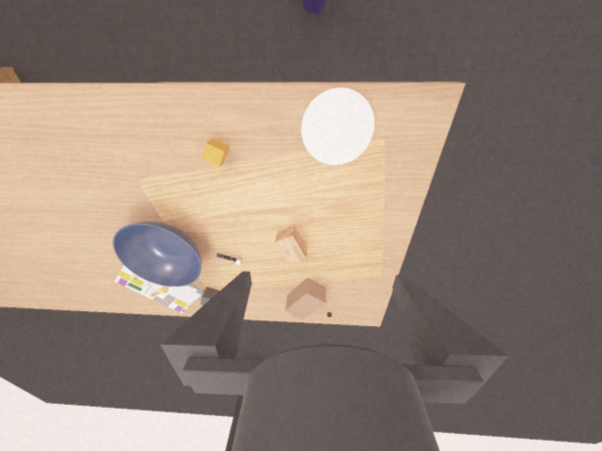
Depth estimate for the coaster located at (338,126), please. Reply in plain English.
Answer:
Roughly 31.8 centimetres from the viewpoint.
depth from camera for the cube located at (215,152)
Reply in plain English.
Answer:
32.7 centimetres or so.
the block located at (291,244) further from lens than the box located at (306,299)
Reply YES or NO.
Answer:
NO
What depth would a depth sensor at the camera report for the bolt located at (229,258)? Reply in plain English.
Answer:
Looks like 46.8 centimetres.
